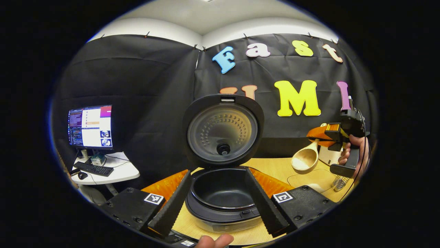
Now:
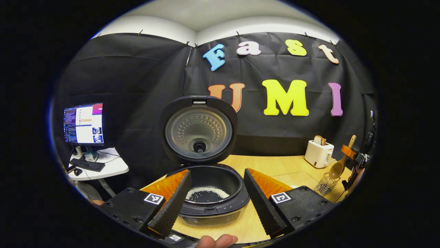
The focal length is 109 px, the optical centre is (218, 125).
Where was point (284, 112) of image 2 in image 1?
[297, 113]
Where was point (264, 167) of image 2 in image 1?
[280, 169]
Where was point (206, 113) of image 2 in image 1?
[233, 112]
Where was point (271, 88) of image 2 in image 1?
[283, 89]
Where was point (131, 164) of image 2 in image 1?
[142, 168]
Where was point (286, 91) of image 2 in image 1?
[298, 91]
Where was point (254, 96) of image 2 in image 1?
[267, 98]
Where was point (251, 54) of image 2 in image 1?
[260, 56]
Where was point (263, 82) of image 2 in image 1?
[275, 84]
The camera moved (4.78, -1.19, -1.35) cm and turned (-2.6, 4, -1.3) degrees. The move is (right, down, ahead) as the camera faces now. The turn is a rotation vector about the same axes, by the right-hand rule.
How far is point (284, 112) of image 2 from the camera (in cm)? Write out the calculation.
Match in image 1: (297, 113)
Lens distortion: too large to triangulate
Estimated depth ≈ 62.9 cm
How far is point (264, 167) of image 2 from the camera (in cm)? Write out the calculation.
Match in image 1: (280, 169)
Lens distortion: too large to triangulate
Estimated depth ≈ 55.3 cm
